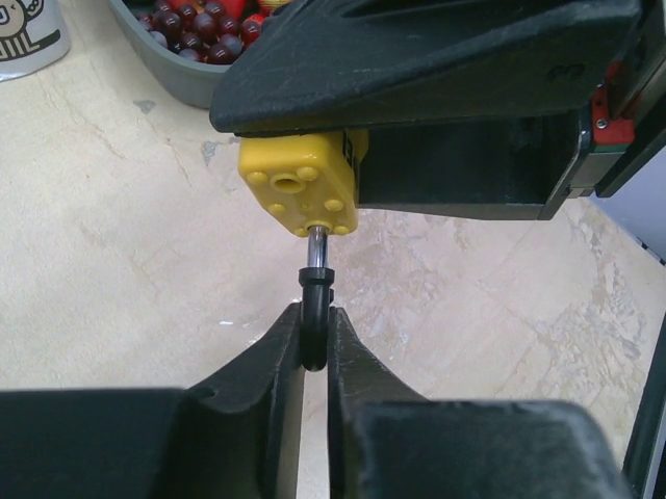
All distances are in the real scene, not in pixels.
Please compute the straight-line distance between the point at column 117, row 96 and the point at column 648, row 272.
About 60.0 cm apart.
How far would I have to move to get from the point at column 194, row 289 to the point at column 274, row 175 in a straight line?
roughly 22.9 cm
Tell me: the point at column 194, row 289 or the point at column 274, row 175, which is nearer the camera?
The point at column 274, row 175, by the look of it.
